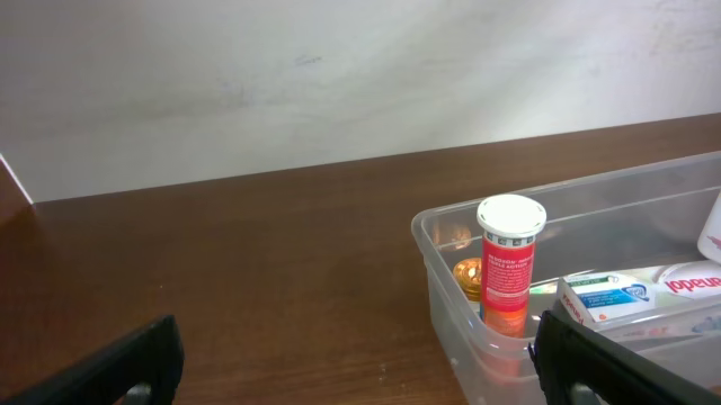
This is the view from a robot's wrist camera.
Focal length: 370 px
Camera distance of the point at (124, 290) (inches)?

15.9 inches

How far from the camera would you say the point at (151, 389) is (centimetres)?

8.2 centimetres

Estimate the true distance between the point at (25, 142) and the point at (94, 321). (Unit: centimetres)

44.2 centimetres

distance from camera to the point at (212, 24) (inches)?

21.1 inches

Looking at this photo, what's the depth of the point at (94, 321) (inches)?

14.4 inches

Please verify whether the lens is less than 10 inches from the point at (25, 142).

no

